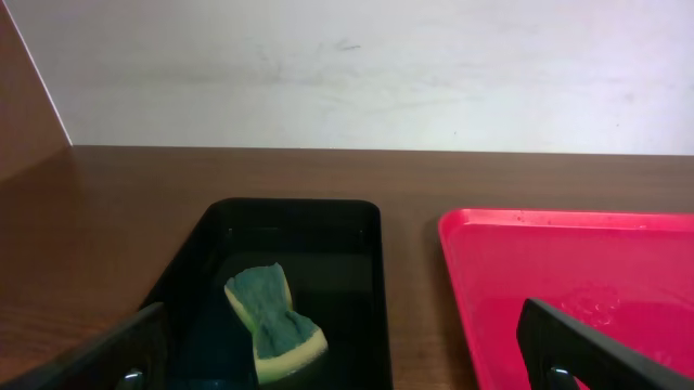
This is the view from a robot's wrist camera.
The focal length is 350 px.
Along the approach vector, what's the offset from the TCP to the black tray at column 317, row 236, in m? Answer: Close to 0.265 m.
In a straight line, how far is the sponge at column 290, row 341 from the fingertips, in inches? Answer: About 6.7 in.
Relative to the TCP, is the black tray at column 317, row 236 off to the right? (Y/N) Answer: N
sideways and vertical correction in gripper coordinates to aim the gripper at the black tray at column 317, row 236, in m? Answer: Shift 0.034 m left and 0.144 m down.
